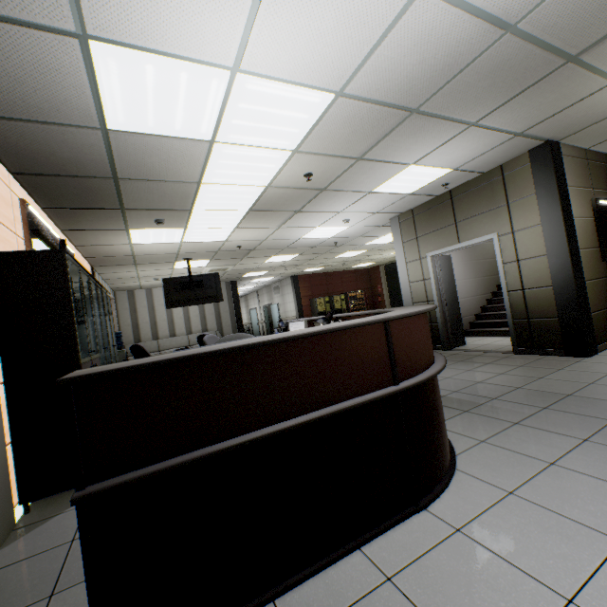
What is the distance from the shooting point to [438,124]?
3.66 meters

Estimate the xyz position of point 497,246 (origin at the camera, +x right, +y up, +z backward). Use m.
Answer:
(3.43, 1.02, -5.38)

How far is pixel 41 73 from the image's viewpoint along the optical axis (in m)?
2.18

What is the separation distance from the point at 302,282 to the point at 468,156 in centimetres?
1168

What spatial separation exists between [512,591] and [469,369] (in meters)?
3.97

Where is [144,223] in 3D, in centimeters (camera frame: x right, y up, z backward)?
(-281, 142, -536)

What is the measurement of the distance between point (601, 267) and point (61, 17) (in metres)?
7.20

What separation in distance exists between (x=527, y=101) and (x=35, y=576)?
19.5ft

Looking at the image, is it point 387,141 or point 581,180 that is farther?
point 581,180

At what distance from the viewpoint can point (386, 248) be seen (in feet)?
39.0

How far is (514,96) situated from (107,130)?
14.0 ft

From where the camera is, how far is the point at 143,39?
6.72ft

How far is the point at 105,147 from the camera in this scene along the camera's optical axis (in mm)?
3139

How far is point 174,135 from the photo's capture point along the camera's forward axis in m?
3.09

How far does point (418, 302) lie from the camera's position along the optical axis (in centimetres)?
716

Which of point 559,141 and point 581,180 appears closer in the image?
point 559,141

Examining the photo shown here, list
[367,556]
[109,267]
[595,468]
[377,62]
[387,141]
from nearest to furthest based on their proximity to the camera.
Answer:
[367,556] → [595,468] → [377,62] → [387,141] → [109,267]

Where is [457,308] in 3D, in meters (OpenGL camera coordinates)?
(3.47, -0.12, -6.84)

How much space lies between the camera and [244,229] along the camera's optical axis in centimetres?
659

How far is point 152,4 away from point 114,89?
2.74 feet

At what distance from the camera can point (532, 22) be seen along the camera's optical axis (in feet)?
7.87

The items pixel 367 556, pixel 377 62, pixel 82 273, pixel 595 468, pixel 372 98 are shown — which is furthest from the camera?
pixel 82 273

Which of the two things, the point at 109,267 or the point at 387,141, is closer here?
the point at 387,141
